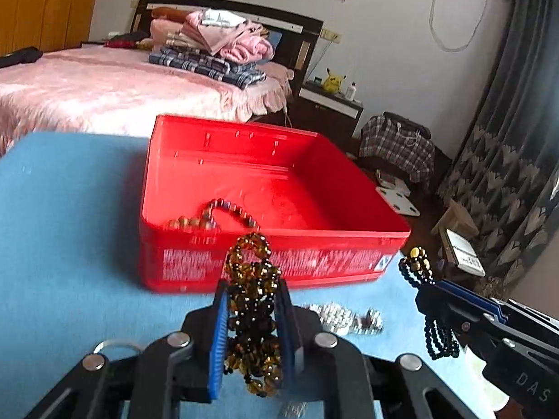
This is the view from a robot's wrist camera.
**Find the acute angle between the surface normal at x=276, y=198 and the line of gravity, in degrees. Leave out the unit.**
1

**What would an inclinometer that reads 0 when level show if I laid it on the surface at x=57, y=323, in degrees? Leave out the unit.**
0

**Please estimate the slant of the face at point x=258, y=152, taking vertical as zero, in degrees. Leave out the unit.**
1

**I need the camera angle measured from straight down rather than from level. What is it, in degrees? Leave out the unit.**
58

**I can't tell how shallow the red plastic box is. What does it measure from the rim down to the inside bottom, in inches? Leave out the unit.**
2.6

